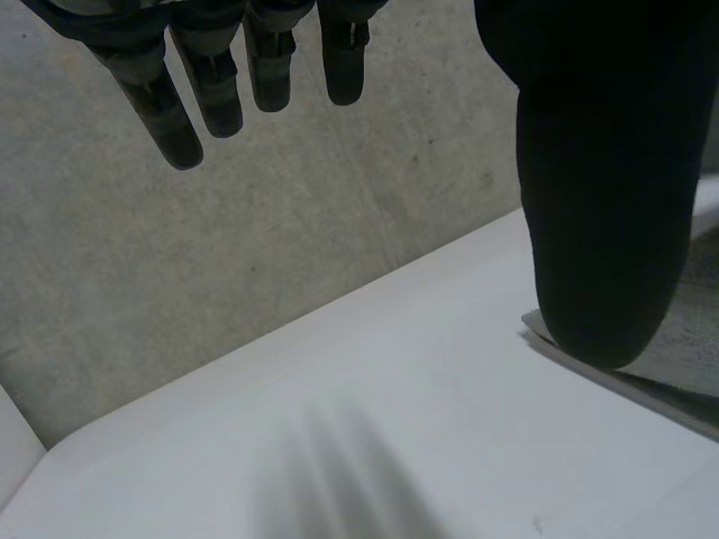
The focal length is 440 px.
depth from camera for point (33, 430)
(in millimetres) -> I'd estimate 602 mm.
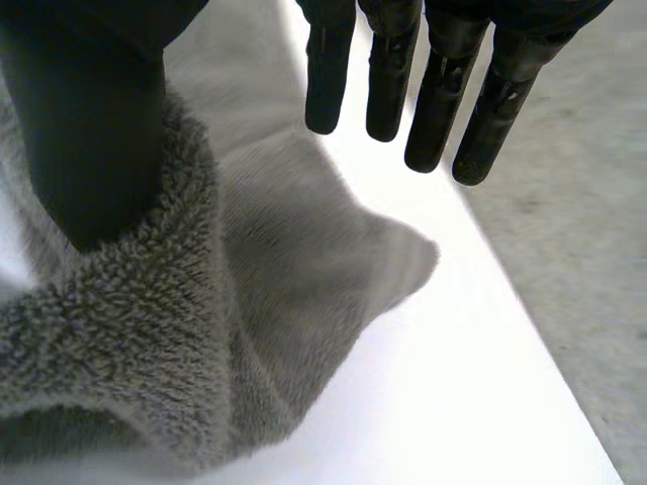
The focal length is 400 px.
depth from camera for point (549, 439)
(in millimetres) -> I'd estimate 453 mm.
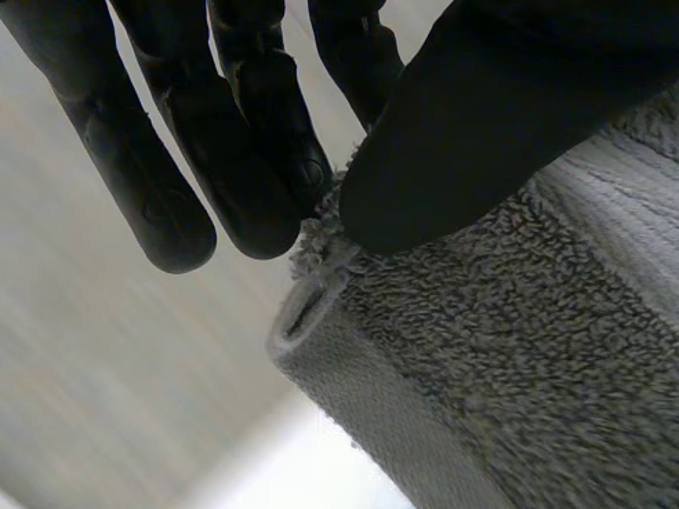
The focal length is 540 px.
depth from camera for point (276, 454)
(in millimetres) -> I'd estimate 608 mm.
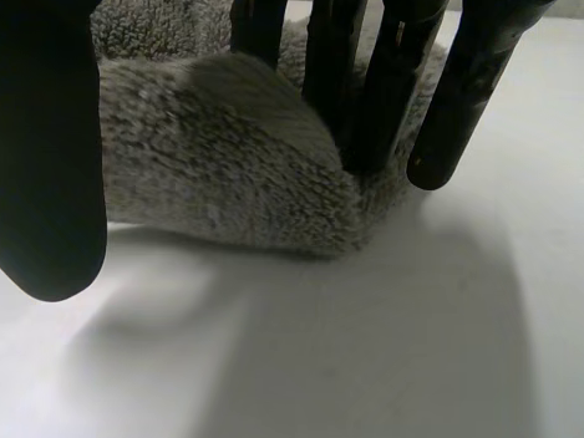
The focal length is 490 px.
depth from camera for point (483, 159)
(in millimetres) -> I'd estimate 373 mm.
